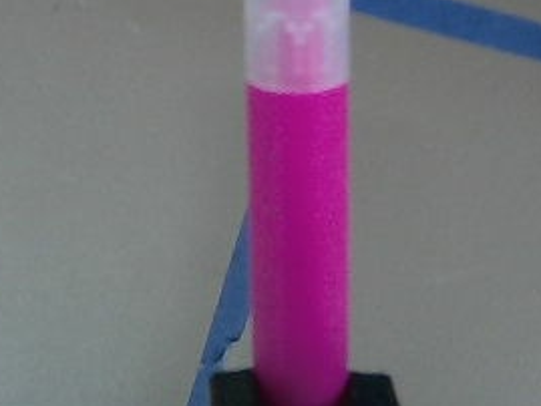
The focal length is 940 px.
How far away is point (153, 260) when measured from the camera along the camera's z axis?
0.869ft

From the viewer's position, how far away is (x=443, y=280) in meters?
0.276

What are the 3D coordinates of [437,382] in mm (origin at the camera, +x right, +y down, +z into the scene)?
(50, 53, 290)

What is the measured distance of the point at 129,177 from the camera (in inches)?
10.02

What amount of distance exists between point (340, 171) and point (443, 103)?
0.389 ft

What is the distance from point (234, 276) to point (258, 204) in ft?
0.414

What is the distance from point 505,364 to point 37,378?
13.8cm

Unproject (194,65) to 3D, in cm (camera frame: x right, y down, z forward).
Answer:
(-2.0, -3.6, 24.3)

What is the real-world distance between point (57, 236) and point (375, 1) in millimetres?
108

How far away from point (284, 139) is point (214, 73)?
0.360ft

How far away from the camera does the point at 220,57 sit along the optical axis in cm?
24.3

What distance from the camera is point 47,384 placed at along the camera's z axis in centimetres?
27.8

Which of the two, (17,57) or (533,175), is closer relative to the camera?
(17,57)

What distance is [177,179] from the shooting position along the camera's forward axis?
0.839 feet

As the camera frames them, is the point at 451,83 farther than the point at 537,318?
No

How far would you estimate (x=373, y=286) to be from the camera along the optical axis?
27.5 centimetres

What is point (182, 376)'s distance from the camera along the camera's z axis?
28.0 cm

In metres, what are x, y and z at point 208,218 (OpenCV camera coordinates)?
(-0.017, 0.004, 0.261)

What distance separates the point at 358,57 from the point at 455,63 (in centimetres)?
2.6

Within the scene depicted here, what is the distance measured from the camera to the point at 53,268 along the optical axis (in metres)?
0.263
